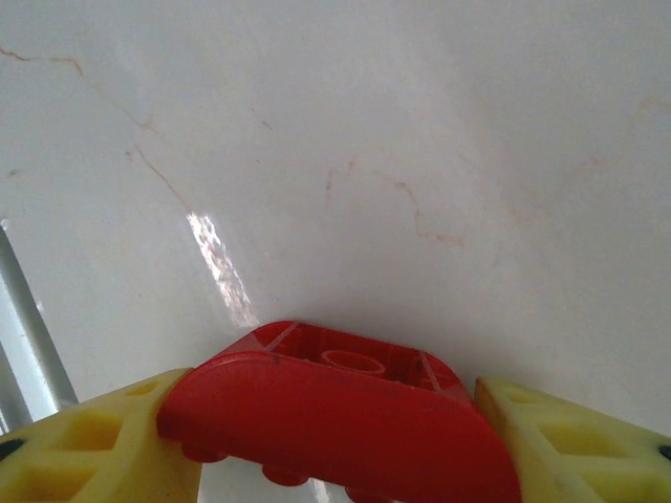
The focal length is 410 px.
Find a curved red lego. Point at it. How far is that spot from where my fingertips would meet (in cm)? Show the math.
Where the fingertips would meet: pixel (339, 398), depth ≈ 9.4 cm
Curved red lego: pixel (373, 418), depth ≈ 6.5 cm
Ahead = object depth - fingertip depth = 6.5 - 9.4 = -2.9 cm
Right of the fingertips ≈ 0.5 cm
Down from the fingertips ≈ -0.7 cm
Total distance = √(ahead² + right² + down²) = √((-2.9)² + 0.5² + (-0.7)²) = 3.0 cm
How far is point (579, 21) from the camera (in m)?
0.095
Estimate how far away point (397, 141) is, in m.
0.100
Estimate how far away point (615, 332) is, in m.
0.094
